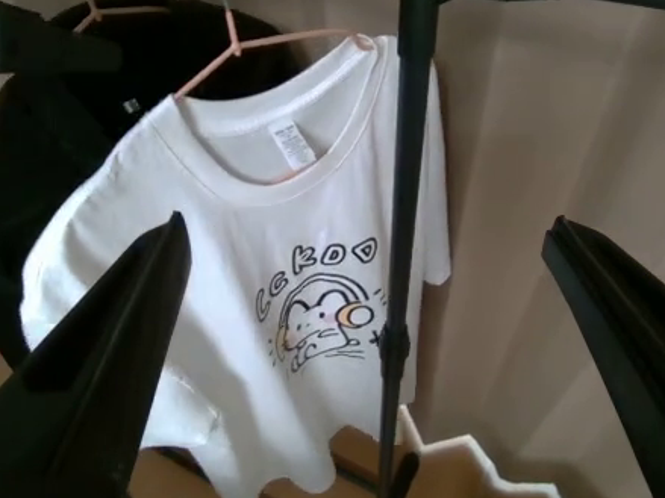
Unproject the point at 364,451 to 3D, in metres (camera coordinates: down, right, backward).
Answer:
(0.529, 0.082, -1.251)

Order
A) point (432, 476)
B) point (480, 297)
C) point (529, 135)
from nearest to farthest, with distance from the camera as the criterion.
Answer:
1. point (529, 135)
2. point (480, 297)
3. point (432, 476)

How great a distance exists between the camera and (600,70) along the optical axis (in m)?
0.485

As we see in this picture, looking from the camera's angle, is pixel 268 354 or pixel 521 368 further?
pixel 521 368

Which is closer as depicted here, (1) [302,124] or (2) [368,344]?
(1) [302,124]

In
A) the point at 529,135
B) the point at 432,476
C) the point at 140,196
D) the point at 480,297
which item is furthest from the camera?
the point at 432,476

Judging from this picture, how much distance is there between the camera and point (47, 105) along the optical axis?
0.428 meters

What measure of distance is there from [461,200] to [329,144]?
25.7 cm

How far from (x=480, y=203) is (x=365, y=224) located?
0.191 metres

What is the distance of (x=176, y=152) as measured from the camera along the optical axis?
409 millimetres

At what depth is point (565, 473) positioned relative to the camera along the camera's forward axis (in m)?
1.023

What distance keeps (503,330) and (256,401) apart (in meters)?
0.441

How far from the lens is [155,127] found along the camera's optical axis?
389 mm

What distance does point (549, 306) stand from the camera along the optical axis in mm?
736

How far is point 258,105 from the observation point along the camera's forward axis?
444 mm

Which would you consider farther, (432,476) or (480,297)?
(432,476)

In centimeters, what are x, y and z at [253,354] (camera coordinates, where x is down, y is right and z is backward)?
(12.8, -9.5, -58.2)

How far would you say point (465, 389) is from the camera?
1019mm

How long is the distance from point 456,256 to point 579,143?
27.7 centimetres

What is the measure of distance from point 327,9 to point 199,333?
40.1 cm

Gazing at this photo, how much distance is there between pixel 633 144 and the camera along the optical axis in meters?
0.511

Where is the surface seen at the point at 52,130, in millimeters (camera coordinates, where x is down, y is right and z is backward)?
(-107, -254, -437)

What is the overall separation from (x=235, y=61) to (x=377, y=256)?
0.954 ft
